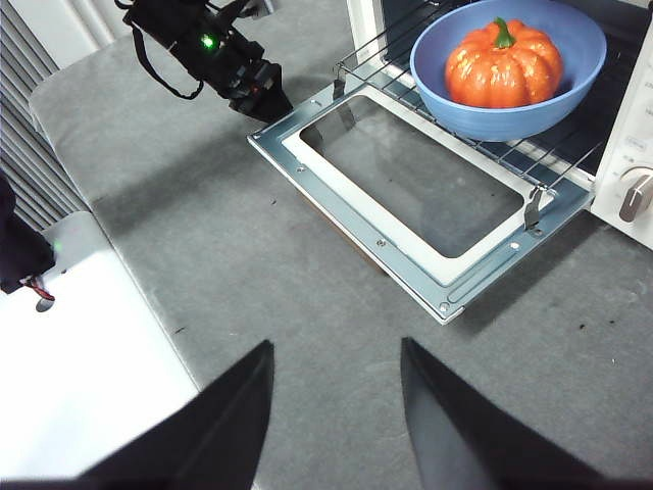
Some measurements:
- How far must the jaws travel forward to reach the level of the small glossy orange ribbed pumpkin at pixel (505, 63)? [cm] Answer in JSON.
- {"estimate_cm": 24.0}
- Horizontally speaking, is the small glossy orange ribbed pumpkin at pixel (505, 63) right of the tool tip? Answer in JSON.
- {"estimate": true}
